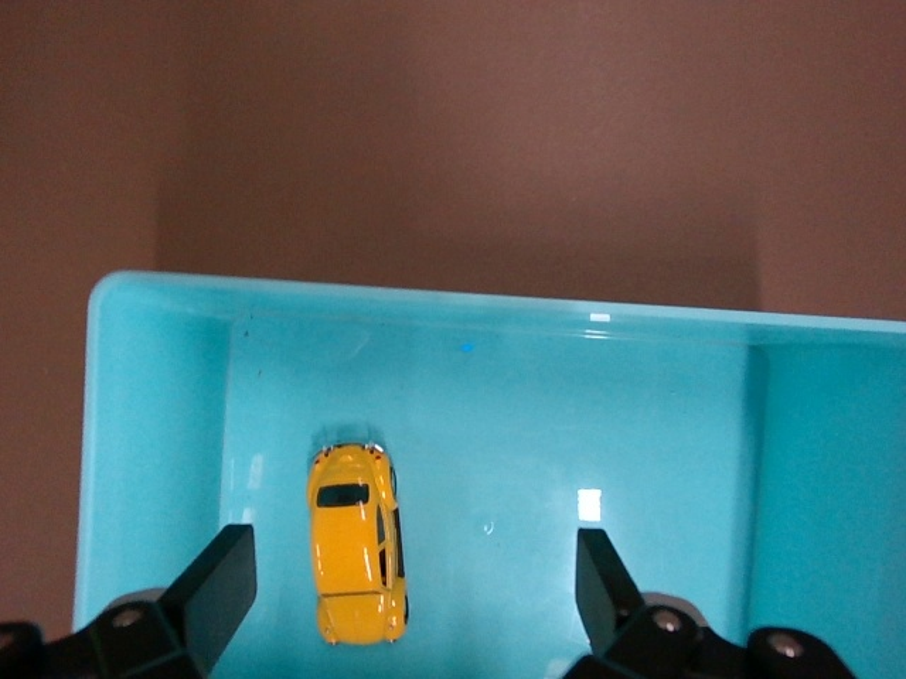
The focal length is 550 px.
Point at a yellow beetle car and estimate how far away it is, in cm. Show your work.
Location: (357, 541)
Opposite edges: (347, 443), (365, 643)
Apparent size = √((365 - 347)² + (643 - 443)²) = 201 px
Real size ≈ 10.5 cm
Depth = focal length · real size / apparent size = 550 · 10.5 / 201 = 28.7 cm
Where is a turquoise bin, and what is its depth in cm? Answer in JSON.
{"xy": [731, 442], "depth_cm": 29.8}
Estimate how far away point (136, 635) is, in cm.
10.0
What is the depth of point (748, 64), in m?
0.296
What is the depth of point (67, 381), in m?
0.311
